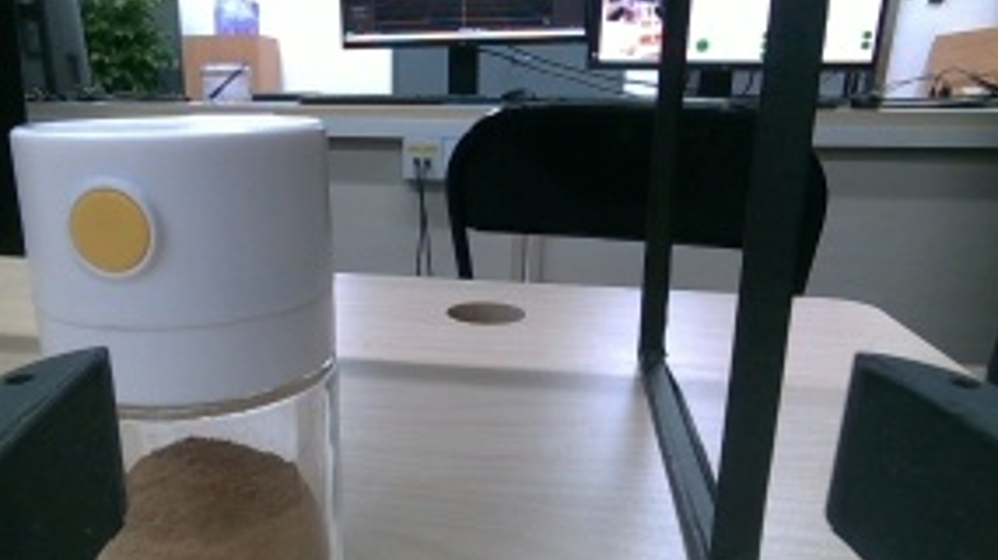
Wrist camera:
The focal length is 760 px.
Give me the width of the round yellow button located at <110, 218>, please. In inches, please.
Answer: 0.5
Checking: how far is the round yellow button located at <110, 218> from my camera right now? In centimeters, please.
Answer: 12.6
